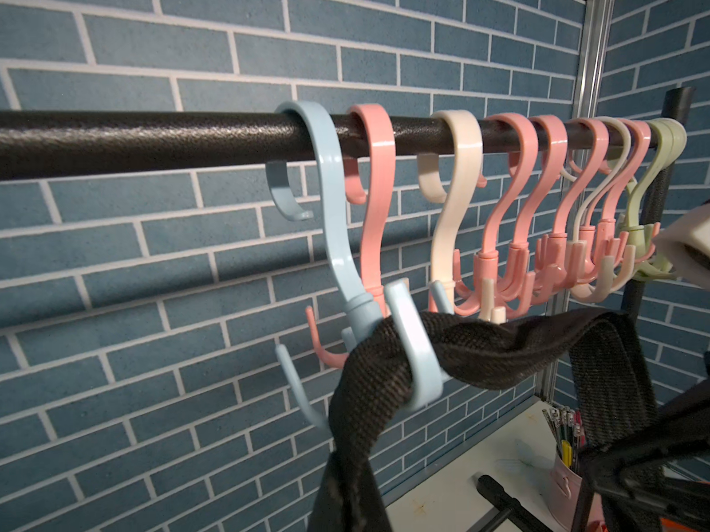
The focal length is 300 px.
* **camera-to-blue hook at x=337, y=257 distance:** 10.5 cm
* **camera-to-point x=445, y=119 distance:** 14.4 cm
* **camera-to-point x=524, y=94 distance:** 56.5 cm
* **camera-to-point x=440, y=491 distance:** 56.3 cm
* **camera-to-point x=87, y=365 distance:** 30.2 cm
